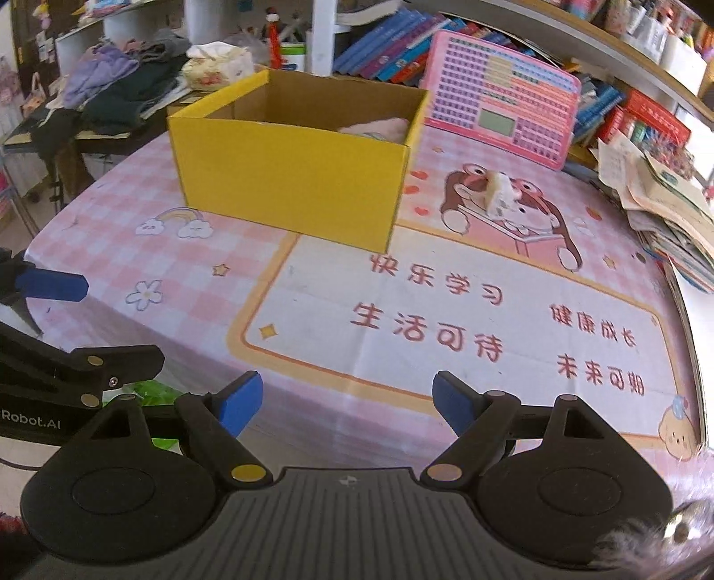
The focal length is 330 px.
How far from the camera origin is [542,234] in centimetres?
38.9

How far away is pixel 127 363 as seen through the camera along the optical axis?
0.405 feet

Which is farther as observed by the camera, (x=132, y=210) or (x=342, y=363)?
(x=132, y=210)

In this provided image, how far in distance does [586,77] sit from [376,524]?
827 millimetres

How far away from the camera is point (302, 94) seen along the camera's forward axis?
1.366 ft

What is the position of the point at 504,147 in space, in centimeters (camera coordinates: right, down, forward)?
(31.1, -29.1, 55.5)

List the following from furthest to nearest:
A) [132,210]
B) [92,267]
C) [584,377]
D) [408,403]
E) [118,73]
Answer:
[118,73] → [132,210] → [92,267] → [584,377] → [408,403]

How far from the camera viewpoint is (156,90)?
500mm

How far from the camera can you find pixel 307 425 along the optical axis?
0.25 m

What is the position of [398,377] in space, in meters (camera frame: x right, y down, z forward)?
(0.040, 0.062, 0.247)

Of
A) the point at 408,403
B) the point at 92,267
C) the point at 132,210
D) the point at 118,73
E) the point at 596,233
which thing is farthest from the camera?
the point at 118,73

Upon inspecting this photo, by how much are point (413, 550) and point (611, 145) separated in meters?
0.83

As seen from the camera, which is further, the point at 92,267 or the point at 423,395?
the point at 92,267

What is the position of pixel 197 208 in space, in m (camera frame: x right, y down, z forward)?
(-0.174, -0.103, 0.353)

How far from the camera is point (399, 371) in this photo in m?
0.25

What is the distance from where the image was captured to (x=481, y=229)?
1.232 ft

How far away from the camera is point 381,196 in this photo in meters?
0.28

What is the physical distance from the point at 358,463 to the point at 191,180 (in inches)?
12.91

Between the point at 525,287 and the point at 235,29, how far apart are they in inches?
42.17

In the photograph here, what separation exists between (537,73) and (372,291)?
58.6cm

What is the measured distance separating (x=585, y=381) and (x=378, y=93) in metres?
0.42

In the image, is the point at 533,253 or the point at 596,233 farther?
the point at 596,233

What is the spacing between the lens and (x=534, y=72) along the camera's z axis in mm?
467
